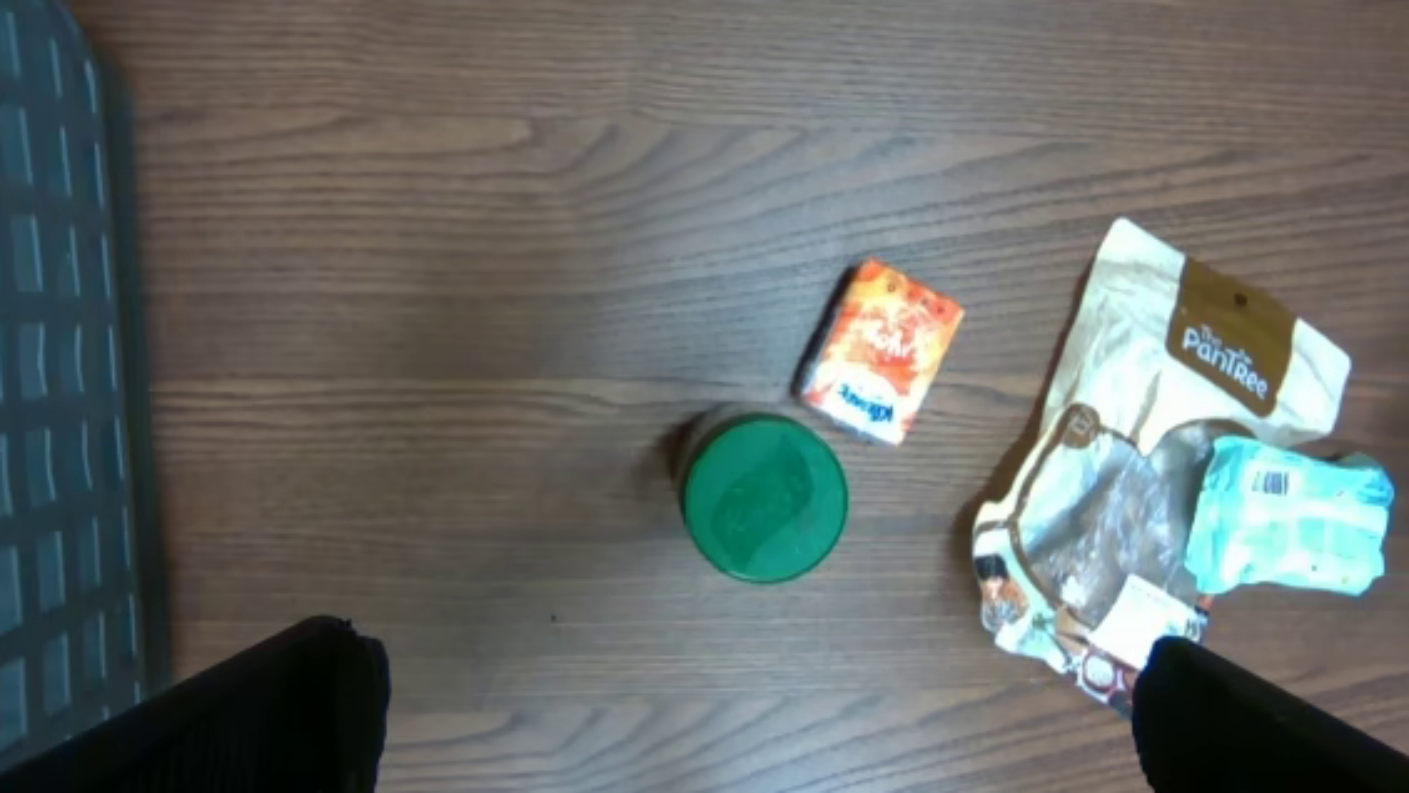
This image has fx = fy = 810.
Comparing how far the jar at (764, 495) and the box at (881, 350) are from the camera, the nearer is the jar.
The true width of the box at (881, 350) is 2 inches.
